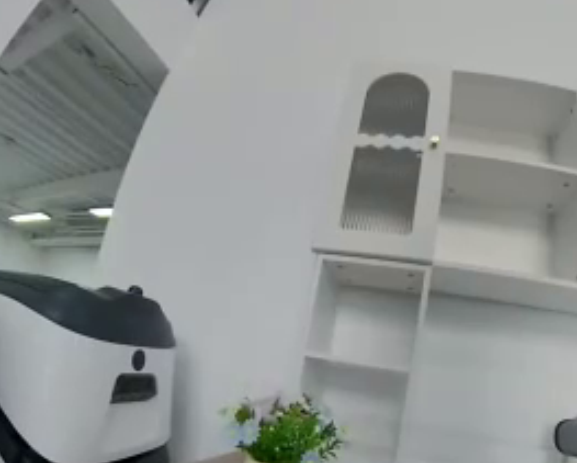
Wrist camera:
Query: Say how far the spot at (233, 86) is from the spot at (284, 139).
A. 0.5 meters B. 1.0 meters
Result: A.
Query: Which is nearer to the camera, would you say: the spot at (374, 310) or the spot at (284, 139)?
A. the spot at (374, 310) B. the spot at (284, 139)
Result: A.
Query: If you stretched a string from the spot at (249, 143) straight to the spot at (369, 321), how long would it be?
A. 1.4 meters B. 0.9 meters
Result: B.
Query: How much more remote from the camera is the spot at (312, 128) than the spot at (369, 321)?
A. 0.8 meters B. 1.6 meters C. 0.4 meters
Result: C.
